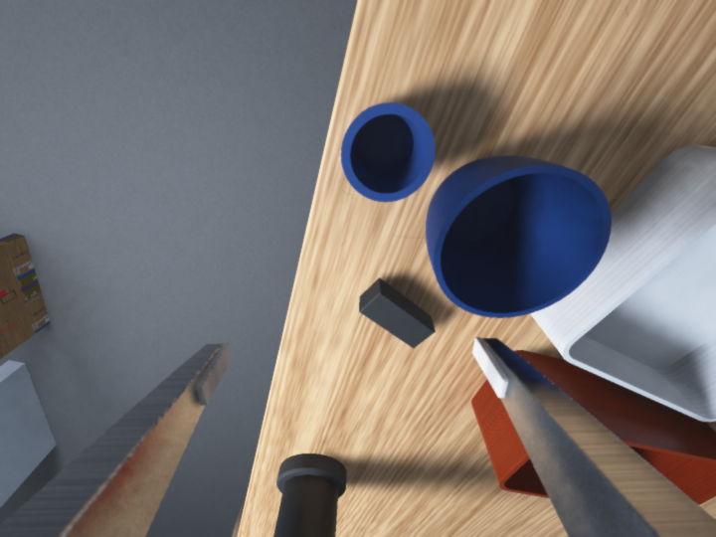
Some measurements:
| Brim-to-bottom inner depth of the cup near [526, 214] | 6.8 centimetres |
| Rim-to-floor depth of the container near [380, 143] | 3.8 centimetres |
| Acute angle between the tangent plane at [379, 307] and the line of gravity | 90° |
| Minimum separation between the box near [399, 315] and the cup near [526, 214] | 5.0 centimetres |
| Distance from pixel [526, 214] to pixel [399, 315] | 11.4 centimetres |
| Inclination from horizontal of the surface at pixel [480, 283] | 84° |
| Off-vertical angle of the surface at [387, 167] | 90° |
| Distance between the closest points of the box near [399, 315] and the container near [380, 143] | 7.6 centimetres |
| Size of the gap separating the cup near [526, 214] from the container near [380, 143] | 1.1 centimetres |
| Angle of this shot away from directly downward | 30° |
